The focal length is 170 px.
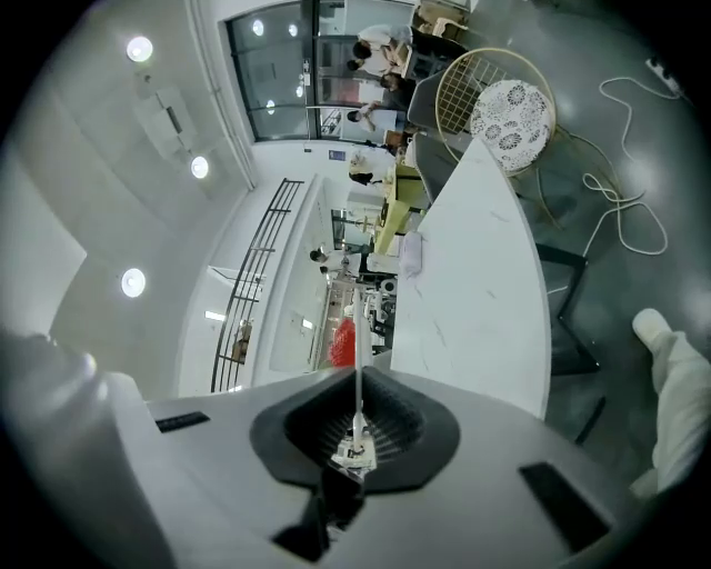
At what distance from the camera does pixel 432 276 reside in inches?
20.82

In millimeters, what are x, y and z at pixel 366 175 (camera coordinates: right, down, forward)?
(184, -3128, 4276)

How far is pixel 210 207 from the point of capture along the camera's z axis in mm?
3715

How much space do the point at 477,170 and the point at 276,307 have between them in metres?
3.759

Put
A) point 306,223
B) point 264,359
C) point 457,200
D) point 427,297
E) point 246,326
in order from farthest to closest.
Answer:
1. point 306,223
2. point 246,326
3. point 264,359
4. point 427,297
5. point 457,200

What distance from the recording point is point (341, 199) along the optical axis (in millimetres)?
5660

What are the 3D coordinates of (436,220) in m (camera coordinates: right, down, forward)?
(0.272, -0.230, 0.547)

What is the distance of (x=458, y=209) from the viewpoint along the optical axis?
0.405 meters

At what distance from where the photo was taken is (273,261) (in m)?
3.639

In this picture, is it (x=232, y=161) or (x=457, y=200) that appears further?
(x=232, y=161)

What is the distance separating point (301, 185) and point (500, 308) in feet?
19.941

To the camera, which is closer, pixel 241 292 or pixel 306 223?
pixel 241 292

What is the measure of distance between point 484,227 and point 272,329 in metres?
3.715

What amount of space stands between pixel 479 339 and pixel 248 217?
596.9cm

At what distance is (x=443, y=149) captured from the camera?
2.177ft

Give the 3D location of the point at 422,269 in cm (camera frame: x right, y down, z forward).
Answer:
(24.2, -6.0, 62.1)

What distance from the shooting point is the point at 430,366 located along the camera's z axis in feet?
1.446

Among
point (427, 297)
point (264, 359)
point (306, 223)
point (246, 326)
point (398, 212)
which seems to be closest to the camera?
point (427, 297)

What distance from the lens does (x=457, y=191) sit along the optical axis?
0.410 meters

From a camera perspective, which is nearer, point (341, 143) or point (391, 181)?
point (391, 181)

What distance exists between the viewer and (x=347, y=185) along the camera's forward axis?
5069 mm

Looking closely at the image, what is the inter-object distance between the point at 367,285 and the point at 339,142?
13.381 feet

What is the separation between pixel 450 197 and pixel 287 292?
384.3 centimetres
